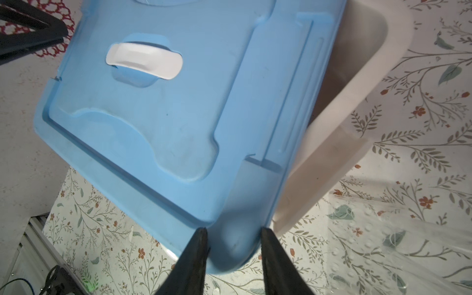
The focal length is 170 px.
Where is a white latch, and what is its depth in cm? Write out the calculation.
Location: (151, 59)
Edges: (141, 71), (148, 45)
Span in pixels = sqrt((148 - 141)^2 + (71 - 45)^2) = 27 px
Physical span: about 2.5 cm
Depth = focal length * physical span / span in pixels = 170 * 2.5 / 27 = 15.7 cm
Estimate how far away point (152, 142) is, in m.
0.130
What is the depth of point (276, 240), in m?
0.081
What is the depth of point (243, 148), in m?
0.101
